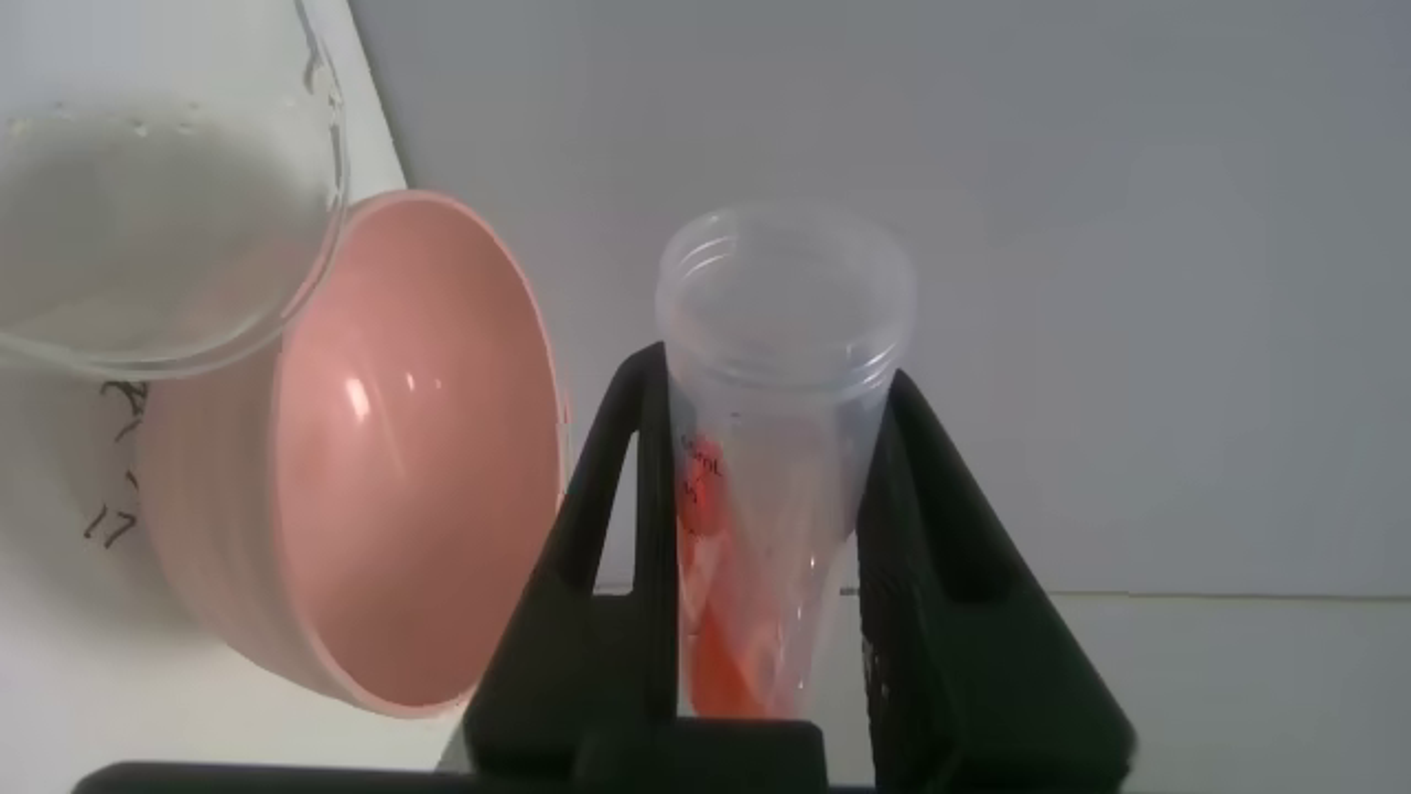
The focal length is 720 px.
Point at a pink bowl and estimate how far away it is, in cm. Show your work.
Location: (349, 455)
Opposite edges: (210, 628), (543, 335)
Size in the image = √((543 - 210)² + (628 - 335)²) = 444 px
Real size ≈ 14.0 cm
Depth = focal length · real size / size in the image = 720 · 14.0 / 444 = 22.7 cm
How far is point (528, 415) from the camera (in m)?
0.276
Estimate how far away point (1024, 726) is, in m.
0.065
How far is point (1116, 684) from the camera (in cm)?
39.7
